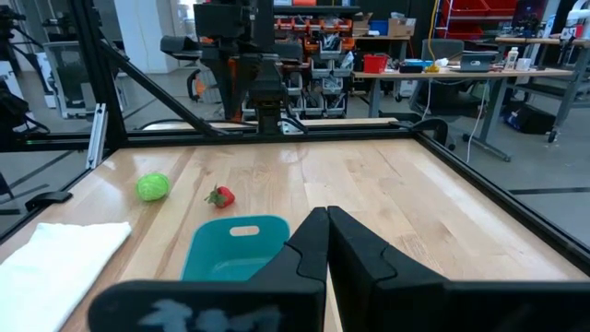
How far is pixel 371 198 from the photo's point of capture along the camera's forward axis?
504 mm

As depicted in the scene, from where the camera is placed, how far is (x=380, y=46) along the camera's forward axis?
12.021ft

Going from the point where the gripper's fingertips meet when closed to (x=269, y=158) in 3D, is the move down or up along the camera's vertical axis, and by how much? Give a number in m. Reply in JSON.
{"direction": "up", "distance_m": 0.039}

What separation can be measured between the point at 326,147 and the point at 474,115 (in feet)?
9.946

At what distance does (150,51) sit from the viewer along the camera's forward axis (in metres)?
4.981

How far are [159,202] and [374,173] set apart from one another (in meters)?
0.392

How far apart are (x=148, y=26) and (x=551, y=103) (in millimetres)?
5895

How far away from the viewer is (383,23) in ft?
11.763

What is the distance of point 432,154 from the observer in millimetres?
677

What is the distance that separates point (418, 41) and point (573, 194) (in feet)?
7.937

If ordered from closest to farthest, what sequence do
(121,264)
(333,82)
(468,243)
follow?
(121,264) → (468,243) → (333,82)

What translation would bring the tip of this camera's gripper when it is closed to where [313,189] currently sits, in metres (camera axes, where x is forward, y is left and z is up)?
(0.425, -0.021, -0.021)

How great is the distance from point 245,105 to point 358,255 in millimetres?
747

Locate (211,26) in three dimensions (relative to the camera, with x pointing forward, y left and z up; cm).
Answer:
(33.3, 9.5, 15.8)

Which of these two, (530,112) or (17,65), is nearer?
(530,112)

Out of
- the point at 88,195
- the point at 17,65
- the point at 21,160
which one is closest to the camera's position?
the point at 88,195

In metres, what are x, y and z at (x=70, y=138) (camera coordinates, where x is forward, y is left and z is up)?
(0.708, 0.538, 0.068)

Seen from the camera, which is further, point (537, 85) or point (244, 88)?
point (537, 85)

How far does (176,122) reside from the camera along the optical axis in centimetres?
82.3

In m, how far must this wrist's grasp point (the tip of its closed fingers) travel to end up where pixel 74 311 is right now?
0.333

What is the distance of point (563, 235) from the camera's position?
38.9 cm

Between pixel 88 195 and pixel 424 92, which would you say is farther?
pixel 424 92

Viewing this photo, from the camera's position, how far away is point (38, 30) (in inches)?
141.19

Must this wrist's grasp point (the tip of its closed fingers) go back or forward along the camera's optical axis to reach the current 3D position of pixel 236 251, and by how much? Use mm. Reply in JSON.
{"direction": "forward", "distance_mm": 252}

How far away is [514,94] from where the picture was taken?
12.215ft

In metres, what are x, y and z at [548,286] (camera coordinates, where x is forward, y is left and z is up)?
(0.034, -0.029, -0.014)

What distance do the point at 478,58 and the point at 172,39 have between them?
8.559 feet
